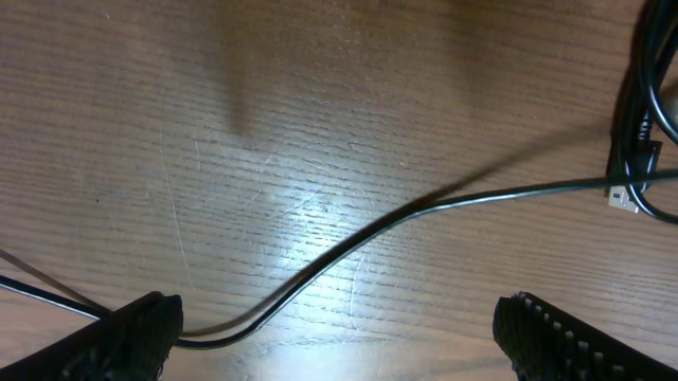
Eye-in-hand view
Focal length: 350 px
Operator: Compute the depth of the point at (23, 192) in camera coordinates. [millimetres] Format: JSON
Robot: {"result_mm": 151}
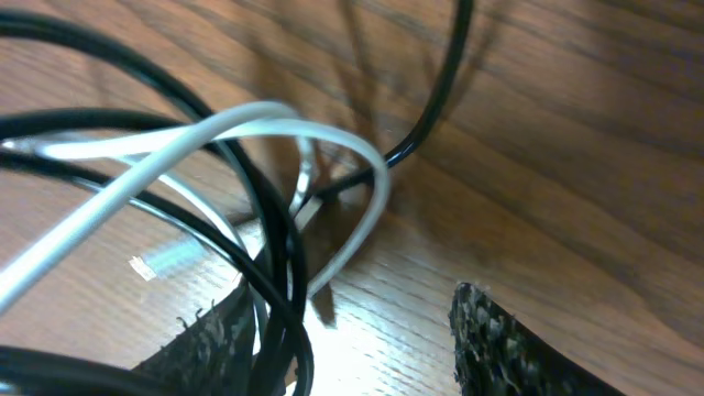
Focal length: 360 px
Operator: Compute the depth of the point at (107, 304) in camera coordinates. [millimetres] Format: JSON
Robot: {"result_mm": 149}
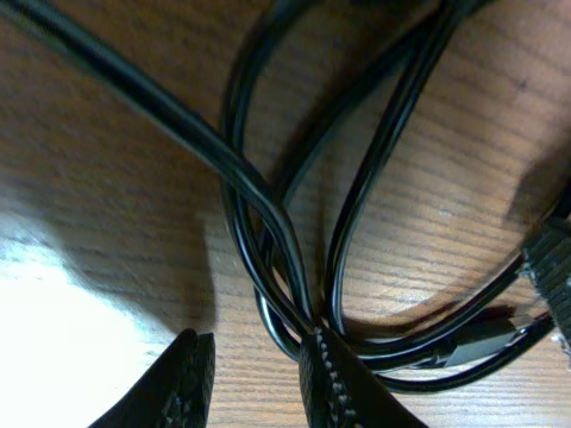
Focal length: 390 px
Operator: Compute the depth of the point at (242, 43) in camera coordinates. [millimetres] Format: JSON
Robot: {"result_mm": 68}
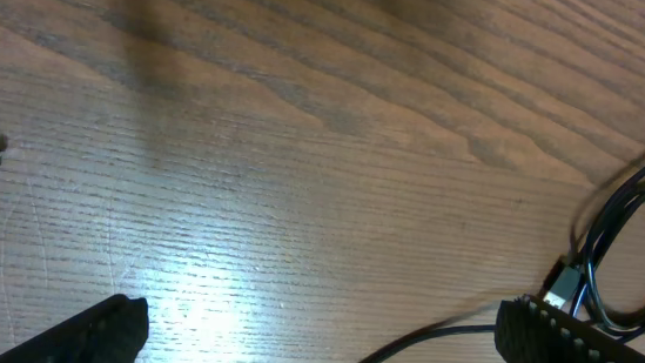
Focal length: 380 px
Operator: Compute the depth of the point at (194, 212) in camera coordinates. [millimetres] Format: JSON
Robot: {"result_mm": 170}
